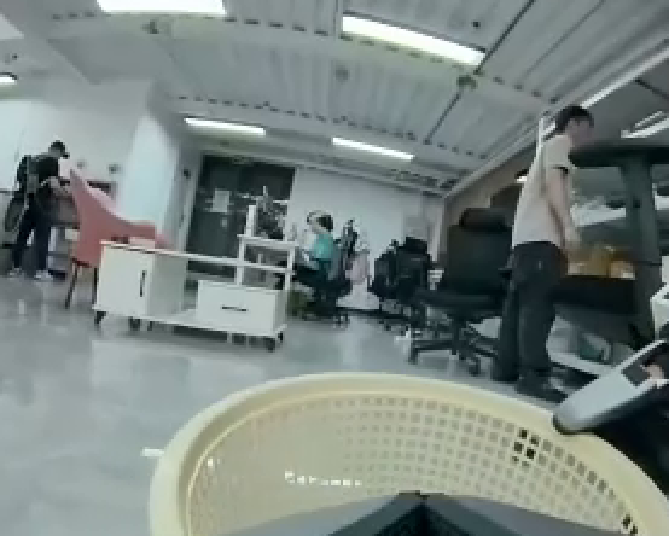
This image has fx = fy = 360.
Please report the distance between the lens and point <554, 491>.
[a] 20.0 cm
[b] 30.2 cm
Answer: [a]
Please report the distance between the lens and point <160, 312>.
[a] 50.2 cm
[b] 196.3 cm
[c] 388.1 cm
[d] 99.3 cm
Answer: [b]
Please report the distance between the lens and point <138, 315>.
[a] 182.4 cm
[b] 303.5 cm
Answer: [a]
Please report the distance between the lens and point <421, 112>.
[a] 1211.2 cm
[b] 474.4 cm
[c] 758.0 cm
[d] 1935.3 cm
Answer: [b]
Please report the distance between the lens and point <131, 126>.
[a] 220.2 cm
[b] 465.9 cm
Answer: [b]
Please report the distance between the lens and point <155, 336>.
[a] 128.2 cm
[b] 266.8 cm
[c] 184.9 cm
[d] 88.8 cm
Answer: [c]
